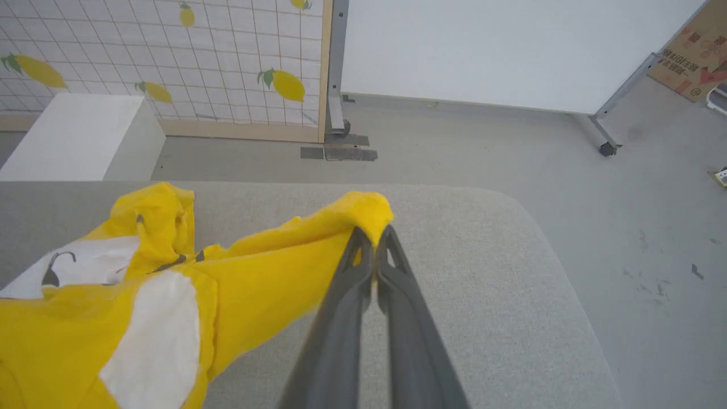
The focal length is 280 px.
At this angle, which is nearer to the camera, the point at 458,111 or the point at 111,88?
the point at 111,88

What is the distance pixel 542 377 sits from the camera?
301mm

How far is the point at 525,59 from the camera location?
3.214 feet

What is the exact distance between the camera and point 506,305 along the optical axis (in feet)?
1.11

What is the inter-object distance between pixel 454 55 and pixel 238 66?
69.0 centimetres

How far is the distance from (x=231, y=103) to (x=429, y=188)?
637 mm

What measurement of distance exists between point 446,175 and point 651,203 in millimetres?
893

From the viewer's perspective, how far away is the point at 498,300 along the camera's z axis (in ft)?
1.12

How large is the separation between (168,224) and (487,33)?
103.4 cm

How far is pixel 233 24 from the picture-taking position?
0.61 metres

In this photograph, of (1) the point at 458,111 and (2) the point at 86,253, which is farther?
(1) the point at 458,111

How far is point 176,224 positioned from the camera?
262 millimetres

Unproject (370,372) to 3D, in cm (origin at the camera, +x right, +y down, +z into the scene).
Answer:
(0.7, 16.0, 26.2)

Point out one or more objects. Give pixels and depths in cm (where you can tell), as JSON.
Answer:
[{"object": "garment", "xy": [171, 296]}, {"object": "white board", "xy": [483, 45], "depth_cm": 92.4}]

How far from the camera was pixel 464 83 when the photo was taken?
1.04 meters

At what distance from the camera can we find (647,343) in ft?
2.50

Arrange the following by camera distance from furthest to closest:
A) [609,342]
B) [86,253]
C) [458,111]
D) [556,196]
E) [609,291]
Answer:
[458,111], [556,196], [609,291], [609,342], [86,253]

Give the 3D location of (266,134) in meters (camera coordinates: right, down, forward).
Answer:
(-0.308, -0.219, 0.883)
